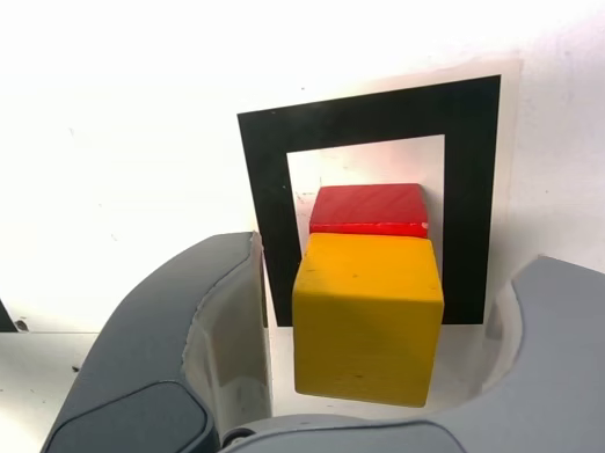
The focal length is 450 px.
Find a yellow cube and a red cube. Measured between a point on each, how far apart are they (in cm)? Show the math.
Yellow cube: at (366, 290), depth ~ 12.9 cm
Red cube: at (390, 209), depth ~ 16.4 cm
Gap across the image ~ 3.3 cm
Depth gap = 16.4 - 12.9 = 3.5 cm
Total distance = sqrt(gap across the image**2 + depth gap**2) = sqrt(3.3**2 + 3.5**2) = 4.8 cm
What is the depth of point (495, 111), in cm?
16.2
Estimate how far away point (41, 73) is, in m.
0.195
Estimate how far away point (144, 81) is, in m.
0.186
